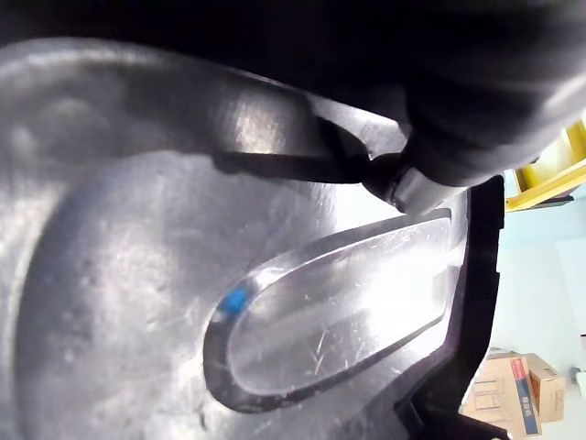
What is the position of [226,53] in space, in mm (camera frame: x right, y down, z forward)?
(-17, -41, 65)

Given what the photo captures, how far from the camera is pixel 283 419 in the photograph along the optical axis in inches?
3.86

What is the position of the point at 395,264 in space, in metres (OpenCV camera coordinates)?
(0.045, 0.014, 0.132)

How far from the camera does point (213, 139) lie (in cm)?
7.0

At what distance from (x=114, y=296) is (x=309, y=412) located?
83 millimetres

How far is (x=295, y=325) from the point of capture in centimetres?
9.6

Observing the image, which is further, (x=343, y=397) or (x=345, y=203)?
(x=343, y=397)

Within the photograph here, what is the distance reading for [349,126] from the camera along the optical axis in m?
0.092

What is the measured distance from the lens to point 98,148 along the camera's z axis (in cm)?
5.7

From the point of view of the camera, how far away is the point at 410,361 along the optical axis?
0.547 feet

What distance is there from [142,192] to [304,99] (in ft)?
0.162

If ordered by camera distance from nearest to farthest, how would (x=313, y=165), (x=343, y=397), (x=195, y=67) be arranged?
1. (x=195, y=67)
2. (x=313, y=165)
3. (x=343, y=397)

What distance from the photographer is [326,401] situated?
116 mm

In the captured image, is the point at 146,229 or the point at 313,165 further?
the point at 313,165

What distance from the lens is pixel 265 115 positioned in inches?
2.95

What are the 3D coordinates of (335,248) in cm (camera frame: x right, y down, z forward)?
(1.3, 0.5, 10.4)

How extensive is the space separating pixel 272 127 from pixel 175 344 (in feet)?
0.204

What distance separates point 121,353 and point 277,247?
0.153 ft

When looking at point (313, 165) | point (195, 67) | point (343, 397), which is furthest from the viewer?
point (343, 397)

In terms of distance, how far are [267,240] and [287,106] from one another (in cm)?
3.8

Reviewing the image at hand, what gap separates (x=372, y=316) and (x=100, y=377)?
0.102 m

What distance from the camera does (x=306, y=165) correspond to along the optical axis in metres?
0.087

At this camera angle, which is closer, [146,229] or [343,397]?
[146,229]
